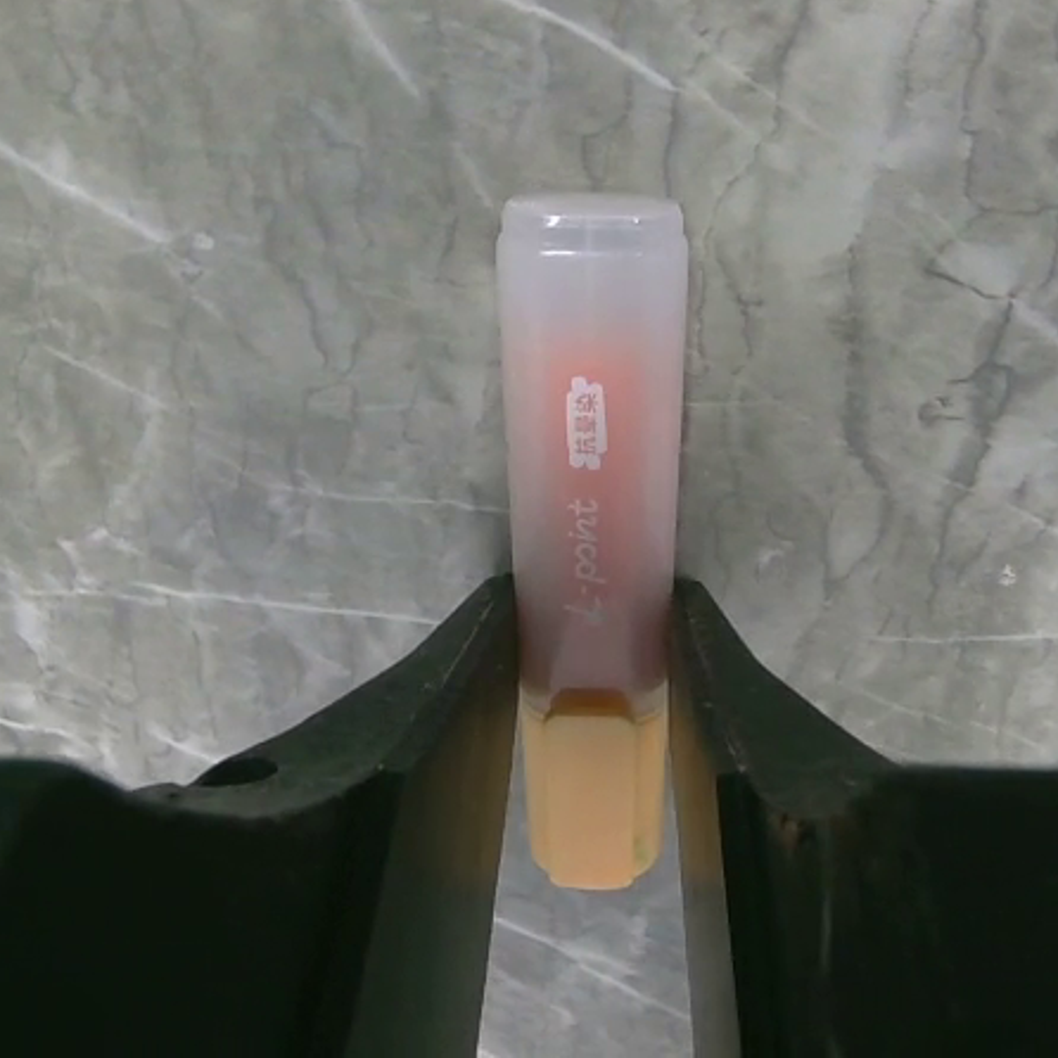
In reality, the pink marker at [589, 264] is 2.3 cm wide.
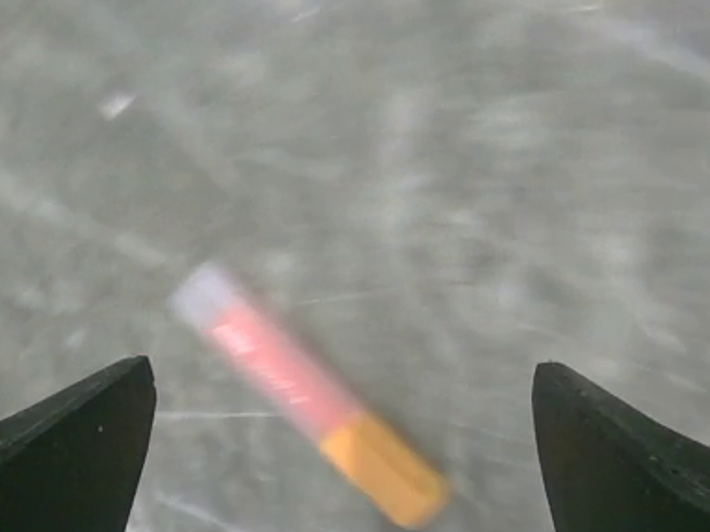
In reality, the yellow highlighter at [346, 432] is 2.1 cm wide.
